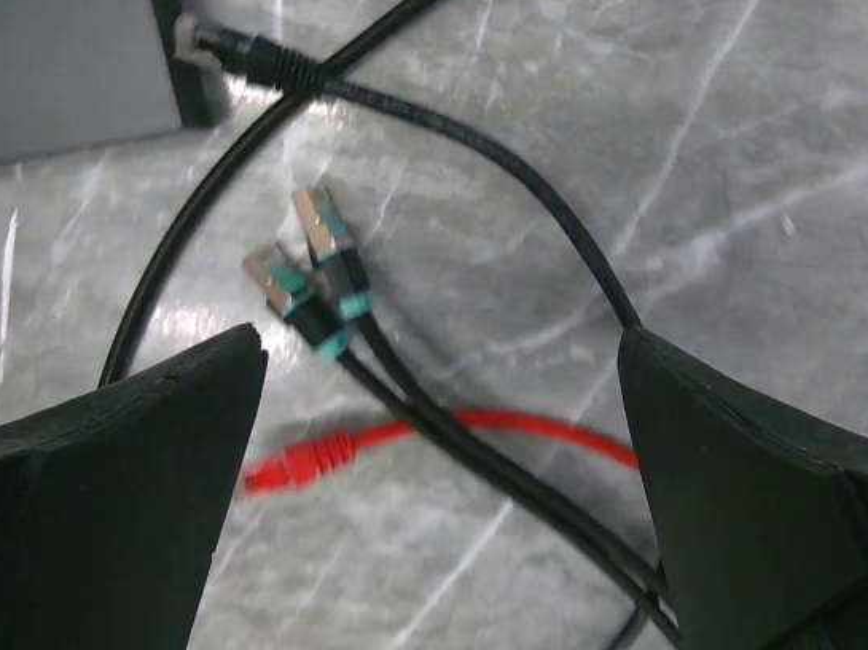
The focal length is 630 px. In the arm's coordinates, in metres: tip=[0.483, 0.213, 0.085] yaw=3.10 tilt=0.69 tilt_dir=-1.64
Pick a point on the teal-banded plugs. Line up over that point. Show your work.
Teal-banded plugs: at (347, 273)
Going straight down, the gripper lands at: (443, 282)
Error right in the picture: about -0.029 m
Error up in the picture: about 0.007 m
Picture right, in the arm's axes = (cos(yaw), sin(yaw)) = (cos(3.10), sin(3.10)) = (-0.999, 0.042)
Picture up, in the arm's axes = (-sin(yaw), cos(yaw)) = (-0.042, -0.999)
Move = error right * picture right + error up * picture up = -0.029 * (-0.999, 0.042) + 0.007 * (-0.042, -0.999) = (0.029, -0.008) m
Goal = tip + move = (0.483, 0.213) + (0.029, -0.008) = (0.512, 0.205) m
Length of the move = sqrt(0.029^2 + (-0.008)^2) = 0.030 m
Lined up to begin with (within 0.02 m)? 0.030 >= 0.02, so no
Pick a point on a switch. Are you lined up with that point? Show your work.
Switch: at (35, 15)
Going straight down, the gripper lands at: (443, 282)
Error right in the picture: about -0.111 m
Error up in the picture: about 0.081 m
Picture right, in the arm's axes = (cos(yaw), sin(yaw)) = (cos(3.10), sin(3.10)) = (-0.999, 0.042)
Picture up, in the arm's axes = (-sin(yaw), cos(yaw)) = (-0.042, -0.999)
Move = error right * picture right + error up * picture up = -0.111 * (-0.999, 0.042) + 0.081 * (-0.042, -0.999) = (0.107, -0.086) m
Goal = tip + move = (0.483, 0.213) + (0.107, -0.086) = (0.590, 0.127) m
Length of the move = sqrt(0.107^2 + (-0.086)^2) = 0.137 m
Lined up (within 0.02 m)? 0.137 >= 0.02, so no
